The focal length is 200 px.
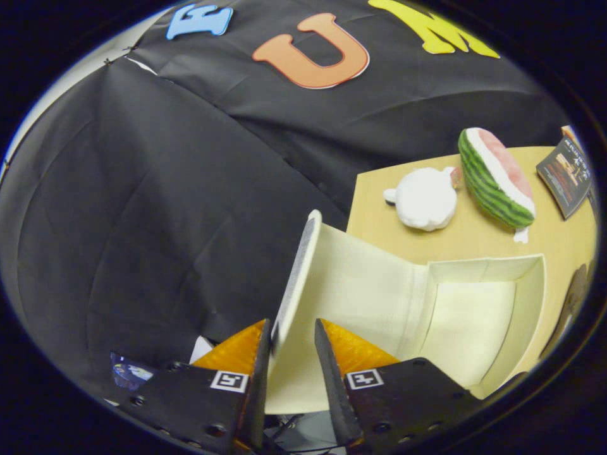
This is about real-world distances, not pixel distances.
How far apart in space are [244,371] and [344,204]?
1.00 m

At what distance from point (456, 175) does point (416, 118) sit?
0.28m

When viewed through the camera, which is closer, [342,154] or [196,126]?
[196,126]

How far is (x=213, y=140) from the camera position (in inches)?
24.30

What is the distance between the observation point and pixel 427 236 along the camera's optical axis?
42.5 centimetres

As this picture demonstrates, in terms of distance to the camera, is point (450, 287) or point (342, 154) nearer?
point (450, 287)

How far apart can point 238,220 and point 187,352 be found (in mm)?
713

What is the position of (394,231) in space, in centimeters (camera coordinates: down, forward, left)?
(1.1, 49.9, -24.0)

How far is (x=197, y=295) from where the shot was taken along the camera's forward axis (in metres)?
0.65

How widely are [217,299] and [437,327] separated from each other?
28.89 inches

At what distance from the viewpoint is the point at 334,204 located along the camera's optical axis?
1.02 metres

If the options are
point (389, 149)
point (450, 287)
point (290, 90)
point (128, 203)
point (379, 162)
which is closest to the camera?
point (450, 287)

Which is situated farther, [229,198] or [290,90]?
[229,198]

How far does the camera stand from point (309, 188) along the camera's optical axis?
90.5 cm

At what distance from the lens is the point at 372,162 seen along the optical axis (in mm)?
724

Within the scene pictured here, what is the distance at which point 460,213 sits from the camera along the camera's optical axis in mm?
388

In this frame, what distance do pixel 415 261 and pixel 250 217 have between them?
1.917ft

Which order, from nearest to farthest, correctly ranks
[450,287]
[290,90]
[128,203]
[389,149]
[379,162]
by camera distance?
[450,287], [128,203], [290,90], [389,149], [379,162]

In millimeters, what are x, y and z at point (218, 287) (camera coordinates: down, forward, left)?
(261, 699, 323)

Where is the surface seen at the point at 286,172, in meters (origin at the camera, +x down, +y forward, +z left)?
(-0.265, 0.820, 0.071)

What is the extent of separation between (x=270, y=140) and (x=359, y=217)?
0.50 m

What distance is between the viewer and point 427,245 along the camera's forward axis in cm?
41.2

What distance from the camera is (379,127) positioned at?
0.57 m
